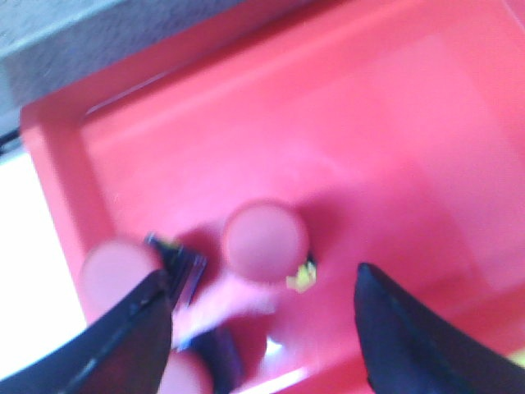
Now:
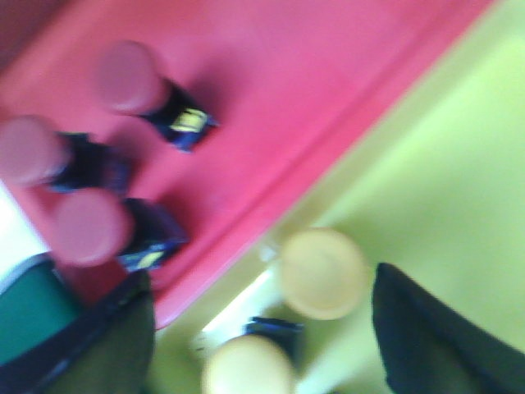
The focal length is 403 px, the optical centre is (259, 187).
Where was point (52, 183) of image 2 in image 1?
hidden
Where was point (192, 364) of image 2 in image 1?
out of view
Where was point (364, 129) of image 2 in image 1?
hidden
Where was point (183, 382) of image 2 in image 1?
out of view
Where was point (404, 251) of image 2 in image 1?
out of view
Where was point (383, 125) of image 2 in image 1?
hidden
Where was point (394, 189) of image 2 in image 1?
out of view
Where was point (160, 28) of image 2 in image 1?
[274, 130]
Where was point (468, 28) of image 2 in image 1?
out of view
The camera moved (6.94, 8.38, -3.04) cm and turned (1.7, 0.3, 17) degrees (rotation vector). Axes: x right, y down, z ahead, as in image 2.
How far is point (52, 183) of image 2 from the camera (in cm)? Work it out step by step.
Match in image 1: hidden, so can't triangulate
Estimated depth ~ 22.1 cm
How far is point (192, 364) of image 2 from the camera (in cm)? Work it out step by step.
Match in image 1: out of view, so can't triangulate
Estimated depth ~ 24.3 cm
